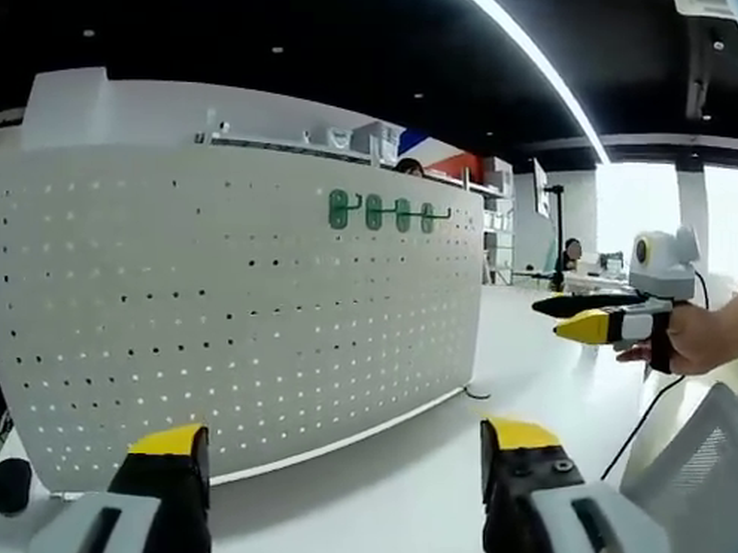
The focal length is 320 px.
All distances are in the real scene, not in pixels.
distance the point at x=483, y=190 to the point at x=437, y=64: 179 centimeters
distance the point at x=298, y=114 to the point at x=407, y=140: 162 centimeters
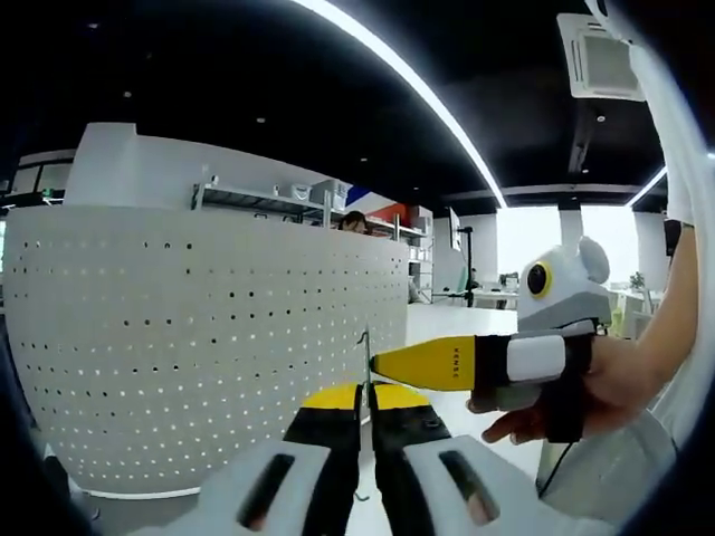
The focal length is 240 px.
distance the point at x=409, y=221 to the point at x=421, y=369: 507 centimeters
distance the point at x=310, y=369 to the point at x=263, y=412: 10 centimeters
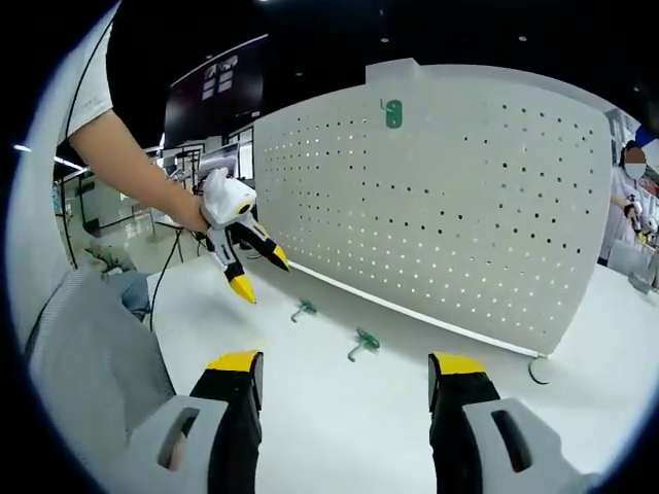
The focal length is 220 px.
distance the point at x=396, y=107 to the point at x=357, y=156: 10 centimeters
distance the point at x=381, y=187 to the point at x=221, y=106: 70 centimeters
